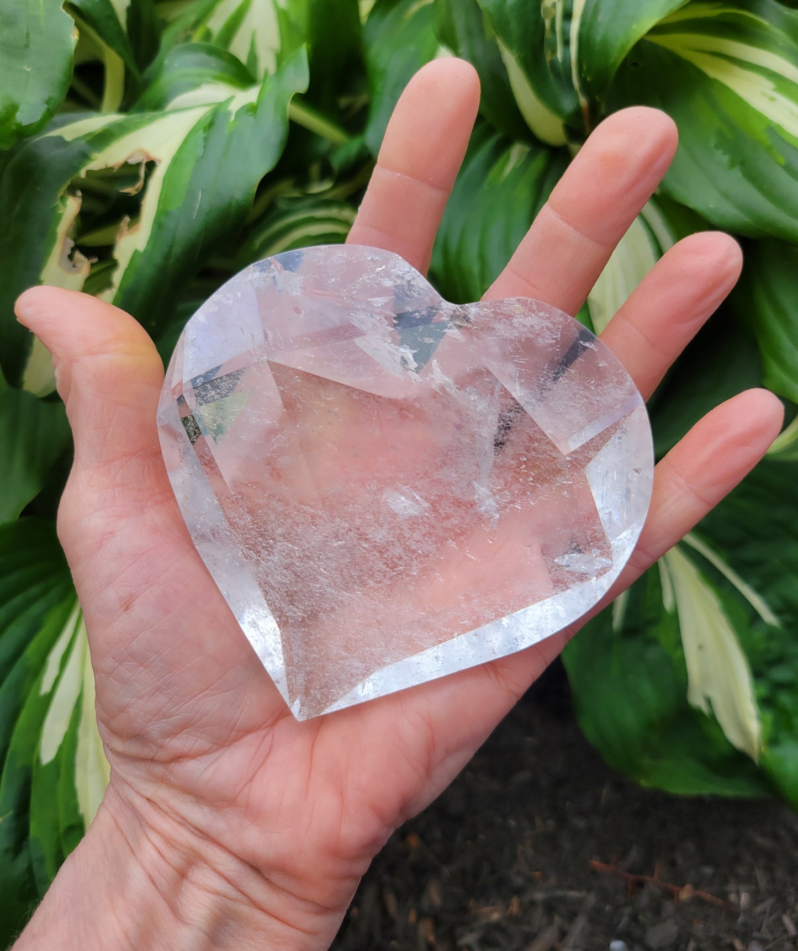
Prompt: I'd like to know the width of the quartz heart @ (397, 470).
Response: Approx. 103 millimeters.

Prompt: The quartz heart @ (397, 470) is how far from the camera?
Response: Approx. 225 millimeters.

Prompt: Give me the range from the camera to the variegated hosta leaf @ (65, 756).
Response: Approx. 254 millimeters.

